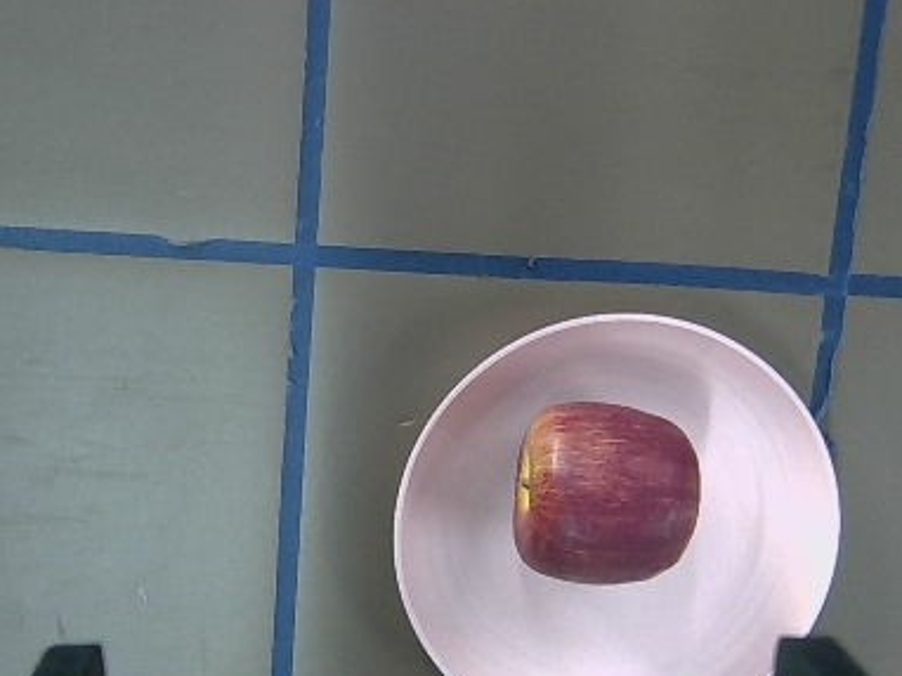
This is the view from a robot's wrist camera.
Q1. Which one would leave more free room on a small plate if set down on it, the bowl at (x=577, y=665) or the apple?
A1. The apple.

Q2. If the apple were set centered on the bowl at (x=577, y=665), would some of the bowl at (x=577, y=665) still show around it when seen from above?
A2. Yes.

